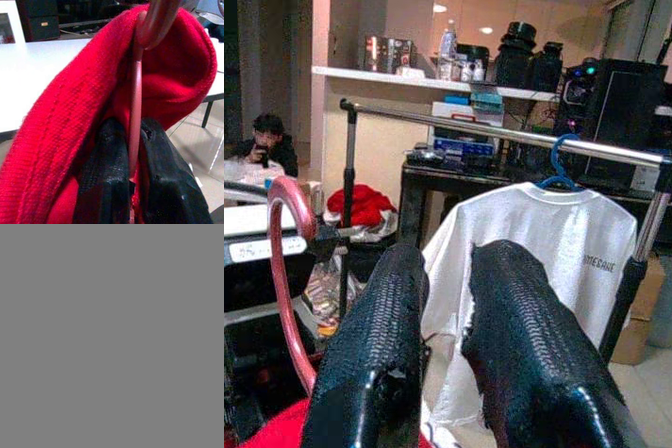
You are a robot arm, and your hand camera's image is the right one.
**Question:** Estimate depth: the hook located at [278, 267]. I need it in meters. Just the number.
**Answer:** 0.131

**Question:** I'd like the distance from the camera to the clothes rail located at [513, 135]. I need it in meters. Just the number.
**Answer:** 0.709

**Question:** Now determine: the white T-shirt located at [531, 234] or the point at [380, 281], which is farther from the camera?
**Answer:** white T-shirt located at [531, 234]

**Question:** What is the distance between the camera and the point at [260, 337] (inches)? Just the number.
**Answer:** 6.3

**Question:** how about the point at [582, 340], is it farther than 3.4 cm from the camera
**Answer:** yes

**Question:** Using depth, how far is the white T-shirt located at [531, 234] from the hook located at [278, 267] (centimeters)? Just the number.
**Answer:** 58.8

